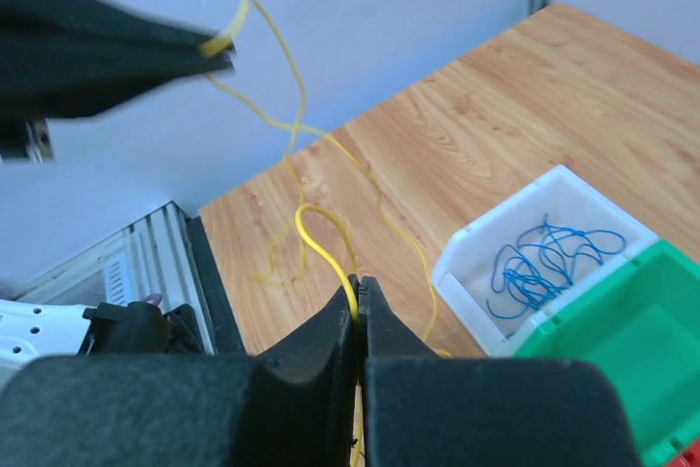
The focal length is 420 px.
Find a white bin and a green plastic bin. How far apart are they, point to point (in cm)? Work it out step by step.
White bin: pixel (559, 197), depth ≈ 44.8 cm
Green plastic bin: pixel (687, 349), depth ≈ 38.2 cm
Offset across the image ≈ 17.3 cm
Depth offset = 44.8 − 38.2 = 6.6 cm
Distance = √(offset across the image² + depth offset²) = √(17.3² + 6.6²) = 18.5 cm
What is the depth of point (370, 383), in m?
0.033
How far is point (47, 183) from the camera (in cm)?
57.2
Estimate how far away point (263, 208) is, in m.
0.623
